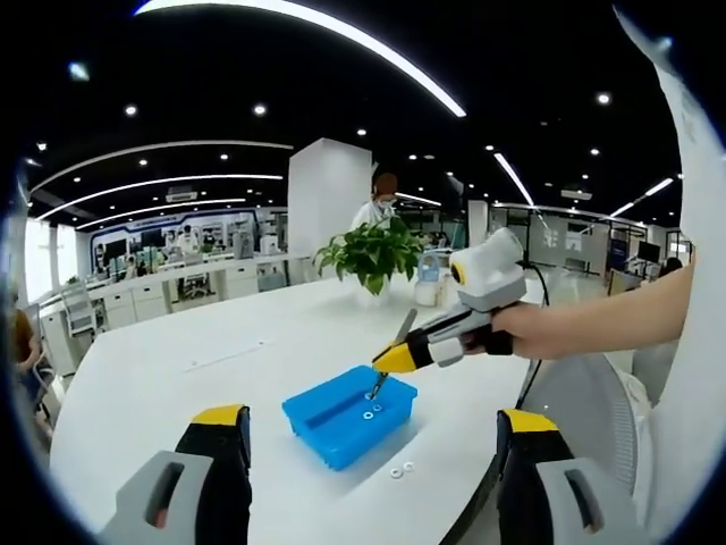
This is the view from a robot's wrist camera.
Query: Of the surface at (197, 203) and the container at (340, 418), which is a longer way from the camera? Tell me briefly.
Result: That's the surface at (197, 203).
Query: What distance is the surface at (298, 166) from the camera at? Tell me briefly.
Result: Close to 3165mm.
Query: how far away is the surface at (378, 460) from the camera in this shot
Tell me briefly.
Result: 258mm.
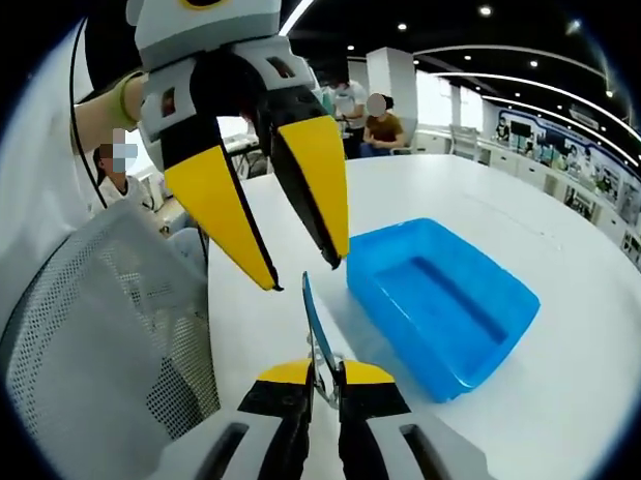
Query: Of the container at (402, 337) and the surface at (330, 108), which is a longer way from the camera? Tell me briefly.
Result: That's the surface at (330, 108).
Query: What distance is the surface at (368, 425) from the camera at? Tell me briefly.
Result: Close to 45mm.
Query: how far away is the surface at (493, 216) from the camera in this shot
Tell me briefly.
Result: 347mm.
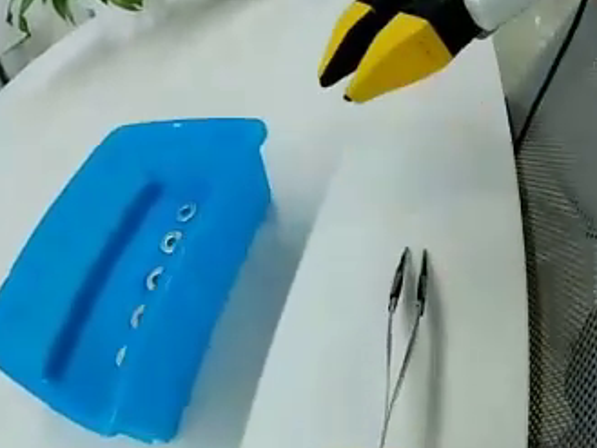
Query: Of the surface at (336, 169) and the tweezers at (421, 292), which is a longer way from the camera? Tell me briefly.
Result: That's the surface at (336, 169).
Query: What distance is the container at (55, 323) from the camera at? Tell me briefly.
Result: Close to 192mm.
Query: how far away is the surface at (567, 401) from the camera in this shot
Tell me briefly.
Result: 133mm.
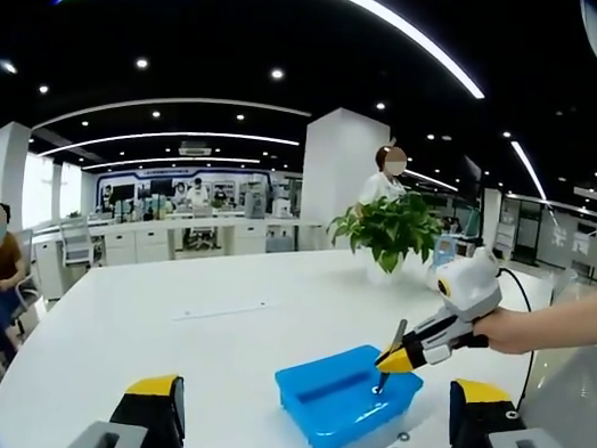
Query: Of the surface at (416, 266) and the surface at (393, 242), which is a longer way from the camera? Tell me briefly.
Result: That's the surface at (416, 266).
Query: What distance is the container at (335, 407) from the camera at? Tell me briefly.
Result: Close to 249mm.
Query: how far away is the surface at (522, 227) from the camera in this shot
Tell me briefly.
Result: 3749mm.
